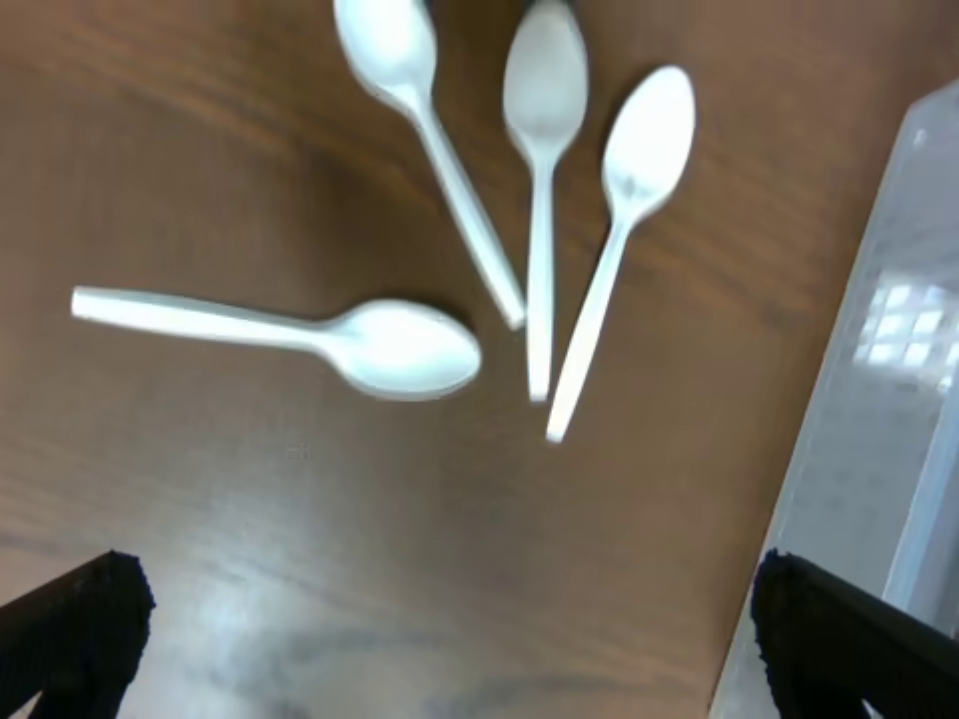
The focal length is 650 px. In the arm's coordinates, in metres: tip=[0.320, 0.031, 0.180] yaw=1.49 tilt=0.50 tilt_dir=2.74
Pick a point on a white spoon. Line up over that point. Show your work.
White spoon: pixel (402, 70)
Where the gripper would land: (368, 442)
Error right in the image: about 0.011 m
Error up in the image: about 0.158 m
Image right, in the arm's axes = (cos(yaw), sin(yaw)) = (cos(1.49), sin(1.49)) = (0.081, 0.997)
Image up, in the arm's axes = (-sin(yaw), cos(yaw)) = (-0.997, 0.081)
Move = error right * image right + error up * image up = 0.011 * (0.081, 0.997) + 0.158 * (-0.997, 0.081) = (-0.157, 0.024) m
New position = tip + move = (0.320, 0.031) + (-0.157, 0.024) = (0.163, 0.055) m
Distance to move = sqrt((-0.157)^2 + 0.024^2) = 0.159 m
Lined up to begin with (within 0.02 m)? 0.159 >= 0.02, so no
